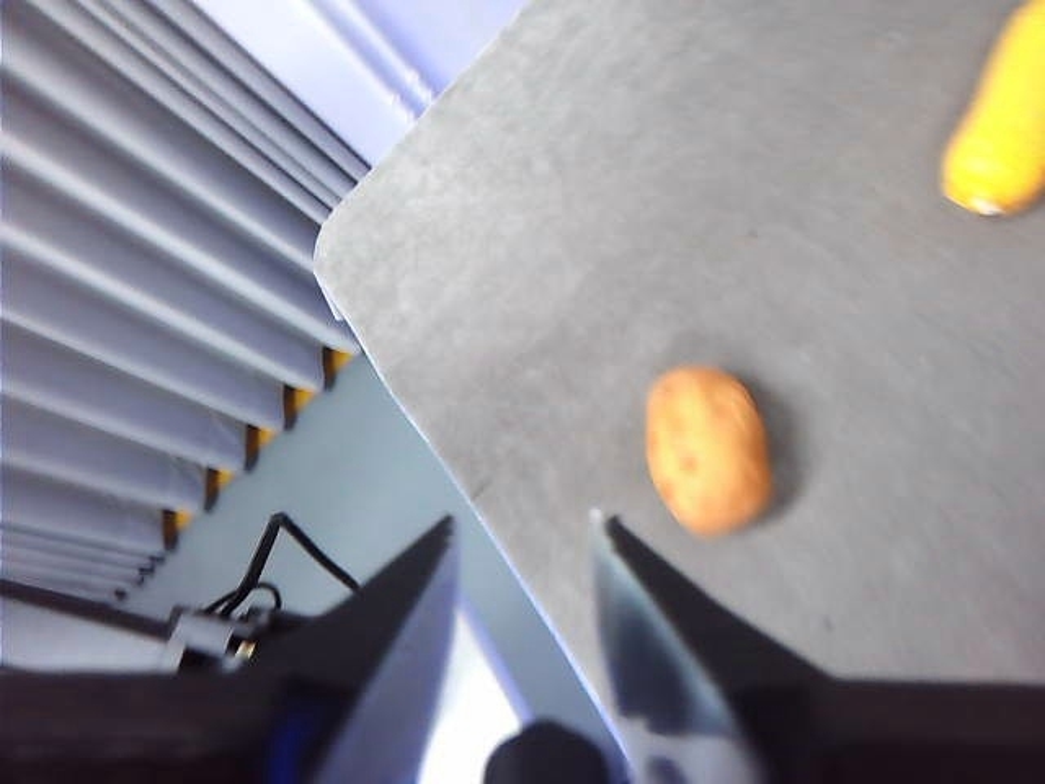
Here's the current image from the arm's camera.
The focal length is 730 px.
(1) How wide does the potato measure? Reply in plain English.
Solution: The potato is approximately 2.5 in in width.
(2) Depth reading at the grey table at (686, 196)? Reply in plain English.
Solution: The camera is separated from the grey table by 19.6 in.
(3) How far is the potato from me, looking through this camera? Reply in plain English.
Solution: The distance between the lens and the potato is 14.6 in.
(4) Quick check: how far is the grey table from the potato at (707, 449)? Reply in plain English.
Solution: The estimated distance from the potato to the grey table is 8.1 in.
